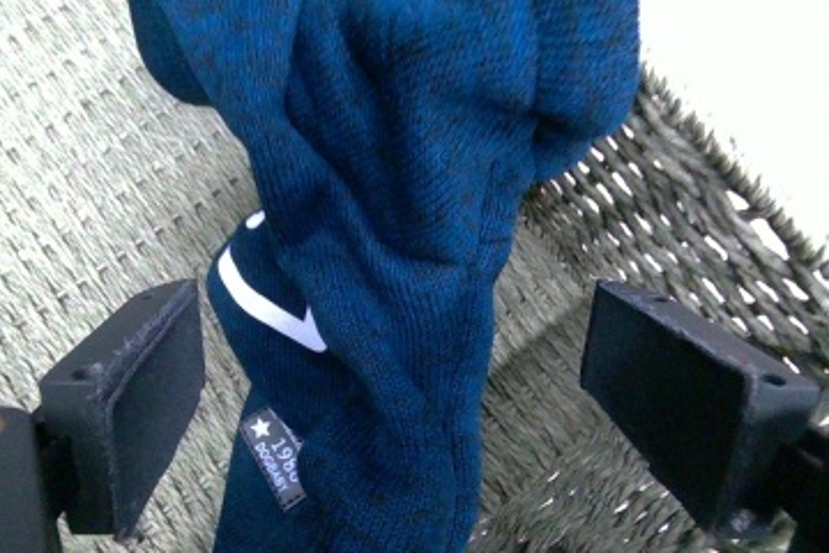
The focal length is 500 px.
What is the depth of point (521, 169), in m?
0.12
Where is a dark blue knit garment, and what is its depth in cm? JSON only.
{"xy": [406, 107], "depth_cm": 10.6}
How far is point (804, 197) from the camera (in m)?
0.24
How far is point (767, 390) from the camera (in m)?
0.06
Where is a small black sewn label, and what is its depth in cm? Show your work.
Location: (272, 443)
Endpoints: (258, 414), (303, 496)
Apparent span = √((303 − 258)² + (496 − 414)²) = 94 px
Real span ≈ 3.6 cm
Depth = focal length × real span / apparent span = 500 × 3.6 / 94 = 19.1 cm
